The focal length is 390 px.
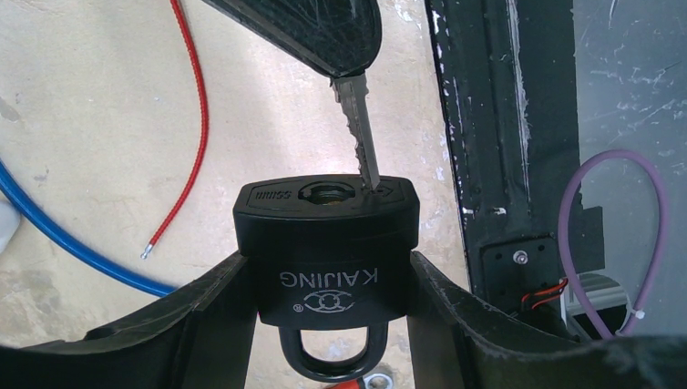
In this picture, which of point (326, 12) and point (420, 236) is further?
point (420, 236)

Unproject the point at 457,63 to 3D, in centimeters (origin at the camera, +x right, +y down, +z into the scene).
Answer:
(9.6, -11.0, 32.4)

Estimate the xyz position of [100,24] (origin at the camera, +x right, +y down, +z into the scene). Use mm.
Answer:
(-199, -140, 323)

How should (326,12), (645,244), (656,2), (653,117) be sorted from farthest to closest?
(645,244) > (653,117) > (656,2) > (326,12)

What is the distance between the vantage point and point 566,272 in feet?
1.225

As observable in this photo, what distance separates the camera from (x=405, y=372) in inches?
16.51

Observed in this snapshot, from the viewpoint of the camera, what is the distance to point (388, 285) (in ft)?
0.416

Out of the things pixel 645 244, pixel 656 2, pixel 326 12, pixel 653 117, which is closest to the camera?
pixel 326 12

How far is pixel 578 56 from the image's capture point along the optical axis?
0.315 m

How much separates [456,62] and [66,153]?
35.4cm

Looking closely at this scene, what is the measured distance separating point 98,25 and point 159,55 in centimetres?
5.3

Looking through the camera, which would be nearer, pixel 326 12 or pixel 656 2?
pixel 326 12

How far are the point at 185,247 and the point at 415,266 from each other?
314 mm

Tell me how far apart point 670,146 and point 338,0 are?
377 millimetres

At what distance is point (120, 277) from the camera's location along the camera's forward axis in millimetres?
382

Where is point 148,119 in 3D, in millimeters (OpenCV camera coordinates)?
(-170, -65, 345)

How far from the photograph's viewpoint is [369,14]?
0.101 m

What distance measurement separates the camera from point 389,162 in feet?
1.158

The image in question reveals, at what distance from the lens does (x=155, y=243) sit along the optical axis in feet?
1.213

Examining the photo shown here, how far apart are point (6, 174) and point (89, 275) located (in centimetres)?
11.7

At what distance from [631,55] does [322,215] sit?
0.340 m

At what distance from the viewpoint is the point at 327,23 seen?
9.7 centimetres

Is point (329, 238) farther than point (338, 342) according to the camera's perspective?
No
